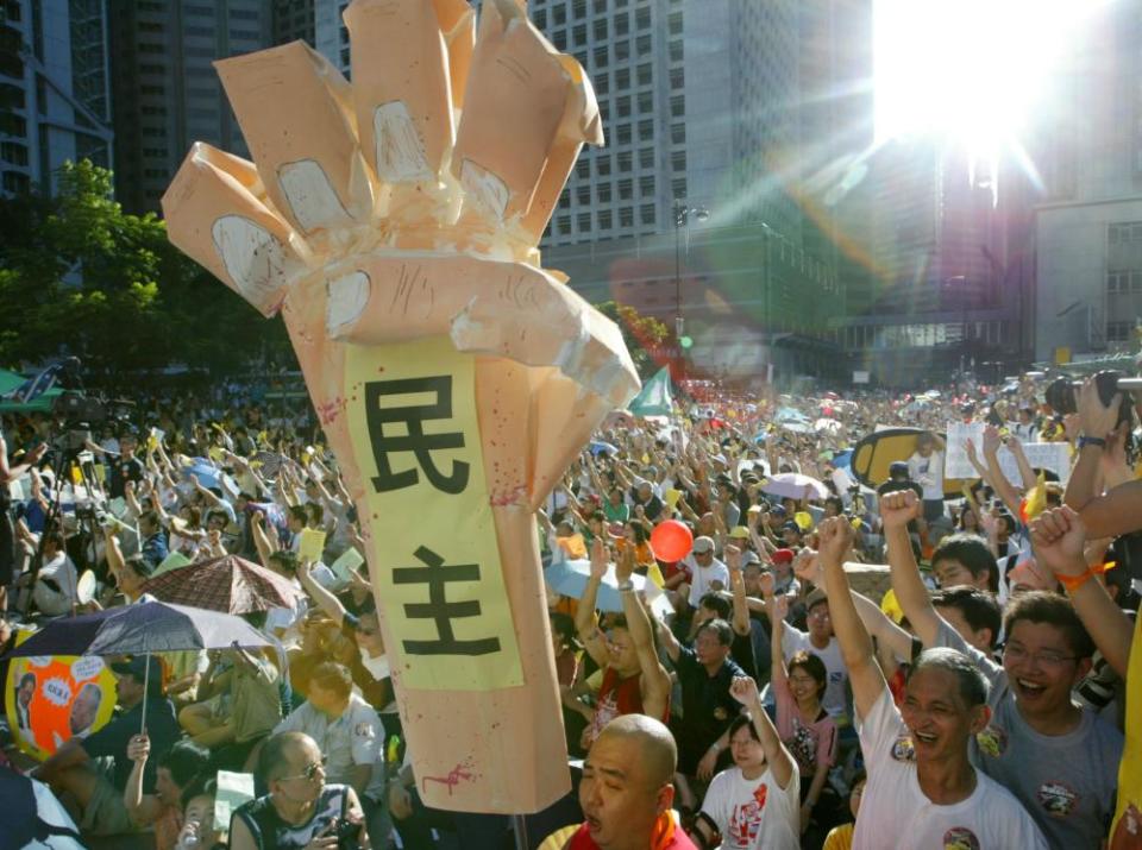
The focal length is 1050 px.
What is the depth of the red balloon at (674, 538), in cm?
687.5
